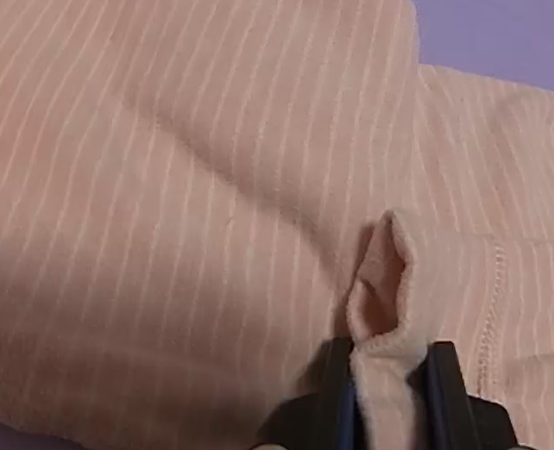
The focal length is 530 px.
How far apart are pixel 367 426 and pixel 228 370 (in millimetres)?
29

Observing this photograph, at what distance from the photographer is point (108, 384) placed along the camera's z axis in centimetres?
9.5

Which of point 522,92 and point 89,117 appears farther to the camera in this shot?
point 522,92

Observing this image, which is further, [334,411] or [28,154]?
[28,154]

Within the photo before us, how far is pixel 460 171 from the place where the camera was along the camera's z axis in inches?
5.66

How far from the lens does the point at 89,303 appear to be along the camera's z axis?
0.327ft

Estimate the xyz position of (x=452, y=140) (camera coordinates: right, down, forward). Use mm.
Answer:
(52, -26, 151)

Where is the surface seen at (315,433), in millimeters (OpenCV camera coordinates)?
(5, 35, 85)

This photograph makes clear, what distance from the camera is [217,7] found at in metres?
0.137

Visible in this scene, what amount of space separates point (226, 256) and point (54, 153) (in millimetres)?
46

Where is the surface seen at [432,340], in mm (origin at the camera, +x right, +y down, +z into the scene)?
(33, 26, 110)

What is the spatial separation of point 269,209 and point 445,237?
44 millimetres

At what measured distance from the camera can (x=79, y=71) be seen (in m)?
0.124

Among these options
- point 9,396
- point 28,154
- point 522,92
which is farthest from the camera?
point 522,92

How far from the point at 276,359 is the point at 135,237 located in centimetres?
3.8

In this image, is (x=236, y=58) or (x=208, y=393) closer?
(x=208, y=393)

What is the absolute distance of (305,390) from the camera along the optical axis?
4.12 inches

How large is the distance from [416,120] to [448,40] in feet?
0.179

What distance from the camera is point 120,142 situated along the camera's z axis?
0.386 ft

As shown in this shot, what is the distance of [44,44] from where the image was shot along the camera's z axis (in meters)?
0.125

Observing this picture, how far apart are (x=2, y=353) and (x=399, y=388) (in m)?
0.079

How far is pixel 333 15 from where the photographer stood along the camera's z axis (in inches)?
5.41

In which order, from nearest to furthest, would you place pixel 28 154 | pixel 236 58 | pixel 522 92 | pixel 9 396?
pixel 9 396
pixel 28 154
pixel 236 58
pixel 522 92
